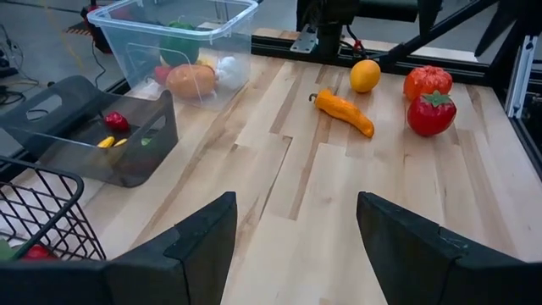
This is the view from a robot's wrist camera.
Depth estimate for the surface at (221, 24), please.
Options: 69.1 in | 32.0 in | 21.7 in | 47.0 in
21.7 in
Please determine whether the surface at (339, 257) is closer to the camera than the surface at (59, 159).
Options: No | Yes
Yes
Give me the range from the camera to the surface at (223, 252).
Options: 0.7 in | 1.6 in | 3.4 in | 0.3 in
3.4 in
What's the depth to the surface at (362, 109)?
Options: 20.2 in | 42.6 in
20.2 in
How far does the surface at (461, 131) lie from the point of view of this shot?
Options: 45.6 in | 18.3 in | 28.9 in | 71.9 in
18.3 in
